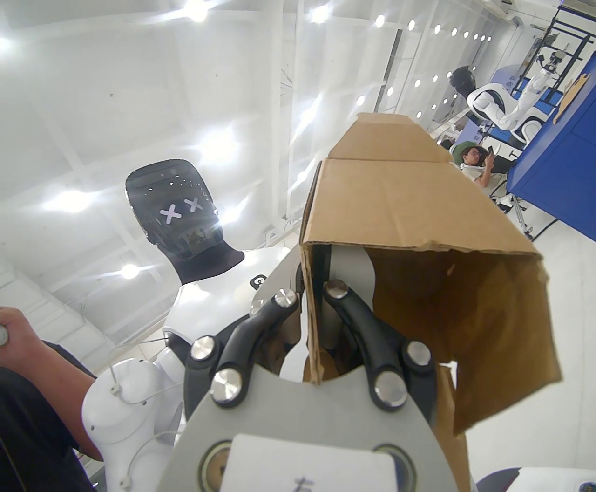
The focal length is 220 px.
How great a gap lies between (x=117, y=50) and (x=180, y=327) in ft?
12.117

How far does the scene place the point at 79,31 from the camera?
2126mm

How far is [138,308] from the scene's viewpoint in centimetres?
414.6

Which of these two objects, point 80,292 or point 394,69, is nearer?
point 80,292

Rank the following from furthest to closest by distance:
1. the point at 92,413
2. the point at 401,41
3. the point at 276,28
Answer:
the point at 401,41 > the point at 276,28 > the point at 92,413

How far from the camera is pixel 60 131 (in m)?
2.522

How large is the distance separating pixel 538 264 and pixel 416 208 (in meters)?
0.046

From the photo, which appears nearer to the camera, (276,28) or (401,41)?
(276,28)

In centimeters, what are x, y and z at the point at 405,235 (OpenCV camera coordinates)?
(3.9, 0.0, 8.2)

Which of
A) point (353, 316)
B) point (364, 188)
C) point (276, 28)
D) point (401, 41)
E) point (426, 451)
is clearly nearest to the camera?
point (426, 451)

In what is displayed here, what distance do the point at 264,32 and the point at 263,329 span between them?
14.144 ft

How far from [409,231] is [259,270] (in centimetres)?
35.9

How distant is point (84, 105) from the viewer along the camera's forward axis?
8.282 feet

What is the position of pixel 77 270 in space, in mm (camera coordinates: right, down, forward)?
(-3606, 578, 3385)

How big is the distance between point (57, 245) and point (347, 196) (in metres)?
4.729

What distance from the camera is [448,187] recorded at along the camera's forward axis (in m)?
0.109

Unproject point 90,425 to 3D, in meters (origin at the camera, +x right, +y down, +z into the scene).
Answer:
(-0.290, 0.261, 0.270)

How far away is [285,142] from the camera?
429.5 cm

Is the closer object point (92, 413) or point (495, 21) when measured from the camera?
point (92, 413)

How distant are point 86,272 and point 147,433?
4569 mm

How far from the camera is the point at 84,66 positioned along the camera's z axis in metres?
2.330

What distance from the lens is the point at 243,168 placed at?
160.75 inches

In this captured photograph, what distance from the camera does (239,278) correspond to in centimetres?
40.6
